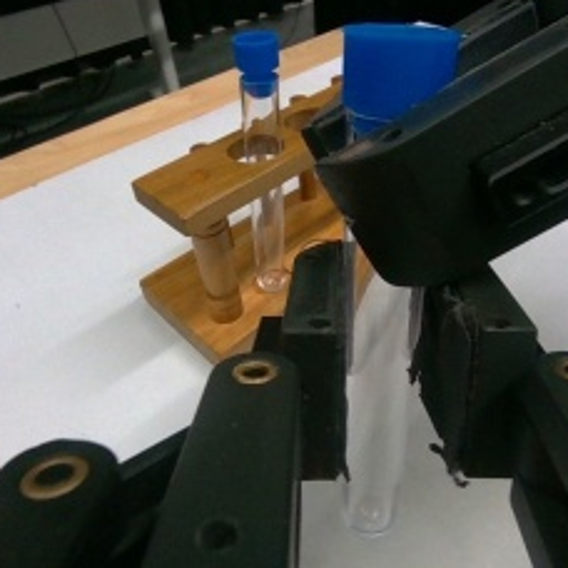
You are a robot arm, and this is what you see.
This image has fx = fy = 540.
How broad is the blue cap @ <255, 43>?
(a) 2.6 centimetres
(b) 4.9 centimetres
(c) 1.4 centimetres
(c)
